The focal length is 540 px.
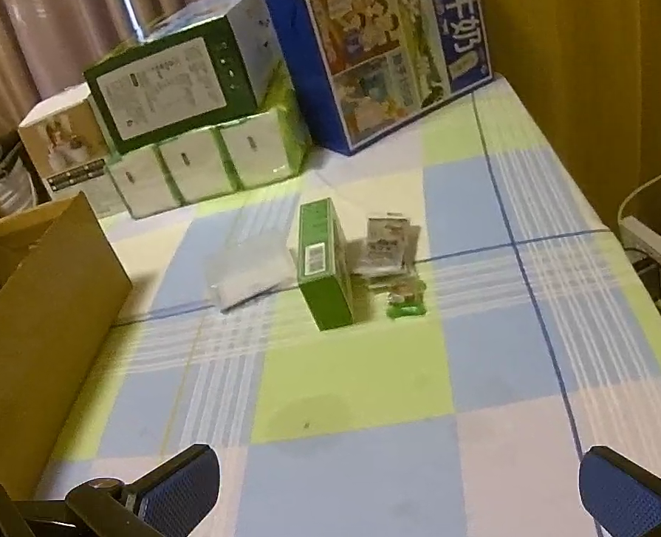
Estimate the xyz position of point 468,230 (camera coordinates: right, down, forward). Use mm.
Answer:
(131, -38, 517)

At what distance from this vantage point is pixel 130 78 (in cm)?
62.9

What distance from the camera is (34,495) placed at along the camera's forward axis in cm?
40.1

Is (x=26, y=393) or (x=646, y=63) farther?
(x=646, y=63)

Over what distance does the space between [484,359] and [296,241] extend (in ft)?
0.861

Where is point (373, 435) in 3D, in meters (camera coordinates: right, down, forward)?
(0.028, 0.113, 0.364)

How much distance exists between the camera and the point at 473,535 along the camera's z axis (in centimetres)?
28.3

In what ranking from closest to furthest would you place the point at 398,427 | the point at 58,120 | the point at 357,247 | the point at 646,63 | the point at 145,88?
the point at 398,427, the point at 357,247, the point at 145,88, the point at 58,120, the point at 646,63

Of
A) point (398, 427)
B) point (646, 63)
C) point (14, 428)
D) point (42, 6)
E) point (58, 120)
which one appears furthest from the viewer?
point (42, 6)

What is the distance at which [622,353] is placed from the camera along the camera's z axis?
35.1 cm

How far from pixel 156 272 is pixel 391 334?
1.038ft

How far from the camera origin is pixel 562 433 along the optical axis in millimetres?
318

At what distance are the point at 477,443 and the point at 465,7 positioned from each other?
622 millimetres

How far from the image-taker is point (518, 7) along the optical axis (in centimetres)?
76.2

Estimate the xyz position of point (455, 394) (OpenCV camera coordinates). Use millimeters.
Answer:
(86, 87, 372)

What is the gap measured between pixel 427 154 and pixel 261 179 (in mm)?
212

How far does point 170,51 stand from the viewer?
609 mm

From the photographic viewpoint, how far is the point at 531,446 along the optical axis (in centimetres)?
31.9

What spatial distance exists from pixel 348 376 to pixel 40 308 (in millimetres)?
289

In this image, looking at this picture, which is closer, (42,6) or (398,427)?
(398,427)

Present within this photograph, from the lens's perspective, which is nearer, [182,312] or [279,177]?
[182,312]

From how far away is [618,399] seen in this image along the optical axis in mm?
323

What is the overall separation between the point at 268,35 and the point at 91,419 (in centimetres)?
56.1
